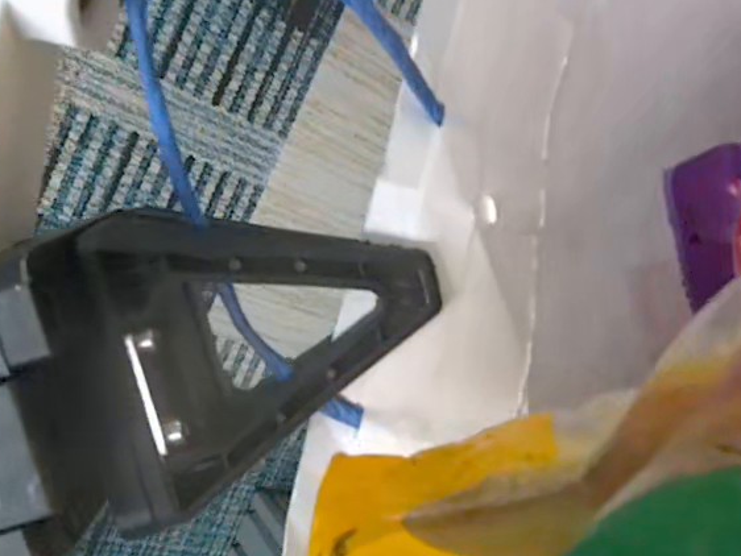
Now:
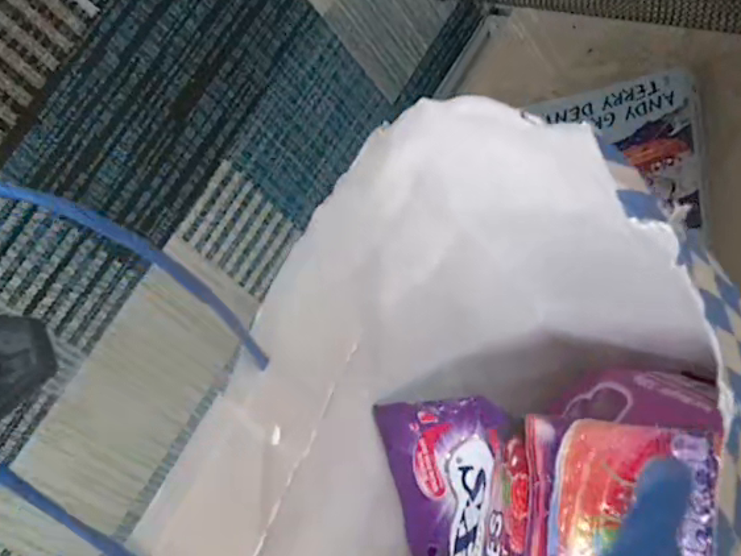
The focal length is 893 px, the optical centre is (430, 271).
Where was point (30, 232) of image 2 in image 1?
[202, 10]
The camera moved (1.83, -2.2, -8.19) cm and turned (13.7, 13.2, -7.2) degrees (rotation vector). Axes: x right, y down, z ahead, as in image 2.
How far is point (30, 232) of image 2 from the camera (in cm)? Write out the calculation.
In image 1: (202, 10)
Lens distortion: small, but non-square pixels can throw off triangulation
Depth: about 63.2 cm
